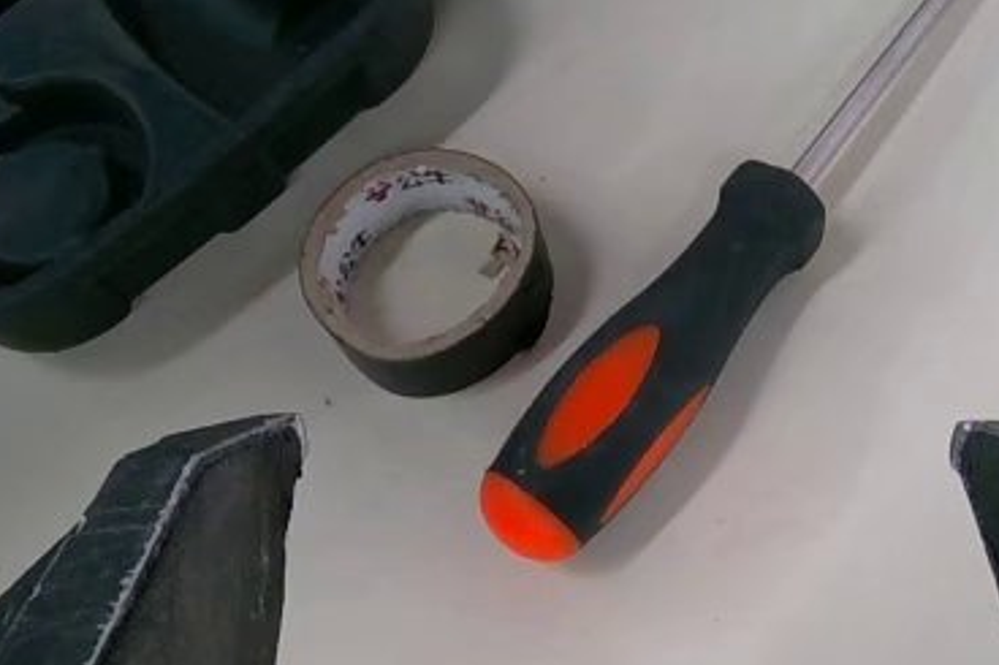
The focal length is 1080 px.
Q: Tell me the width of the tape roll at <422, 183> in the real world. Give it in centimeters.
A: approx. 4.7 cm
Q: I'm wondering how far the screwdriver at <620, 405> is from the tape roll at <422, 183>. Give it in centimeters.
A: approx. 7.0 cm
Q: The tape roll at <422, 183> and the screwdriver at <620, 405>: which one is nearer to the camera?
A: the screwdriver
